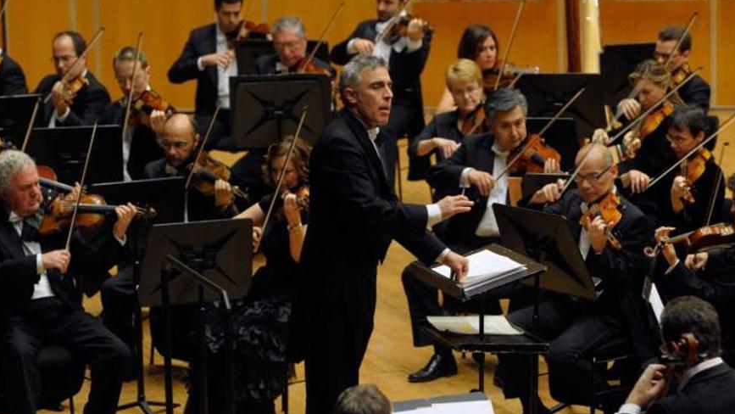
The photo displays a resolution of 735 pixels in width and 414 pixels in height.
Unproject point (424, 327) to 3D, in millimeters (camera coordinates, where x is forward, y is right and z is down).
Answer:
(9351, 195, 413)

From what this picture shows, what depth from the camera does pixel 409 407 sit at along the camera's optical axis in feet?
25.3

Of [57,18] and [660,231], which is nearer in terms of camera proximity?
[660,231]

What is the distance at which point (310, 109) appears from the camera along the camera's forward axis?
1366 cm

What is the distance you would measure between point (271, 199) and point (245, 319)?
2.35ft

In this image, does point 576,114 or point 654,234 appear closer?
point 654,234

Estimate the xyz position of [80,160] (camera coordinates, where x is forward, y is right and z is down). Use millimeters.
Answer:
(12610, -1329, -214)

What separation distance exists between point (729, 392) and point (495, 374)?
403 centimetres

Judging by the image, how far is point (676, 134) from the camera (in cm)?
1230

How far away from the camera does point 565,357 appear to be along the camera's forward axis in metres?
10.5

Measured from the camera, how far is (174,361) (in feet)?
42.6

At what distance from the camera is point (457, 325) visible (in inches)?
369

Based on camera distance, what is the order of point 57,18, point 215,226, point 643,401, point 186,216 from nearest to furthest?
point 643,401 → point 215,226 → point 186,216 → point 57,18

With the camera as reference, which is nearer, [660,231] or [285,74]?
[660,231]

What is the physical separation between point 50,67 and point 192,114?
128 cm

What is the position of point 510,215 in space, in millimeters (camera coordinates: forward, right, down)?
(10218, 538, 33)

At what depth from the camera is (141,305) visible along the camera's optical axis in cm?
1036

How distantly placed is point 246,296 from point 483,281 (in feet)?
6.53

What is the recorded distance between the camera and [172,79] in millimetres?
16376

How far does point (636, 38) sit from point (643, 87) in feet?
30.1

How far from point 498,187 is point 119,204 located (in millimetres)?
2108

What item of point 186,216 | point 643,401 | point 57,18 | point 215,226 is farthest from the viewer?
point 57,18

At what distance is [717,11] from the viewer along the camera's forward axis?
2253 centimetres
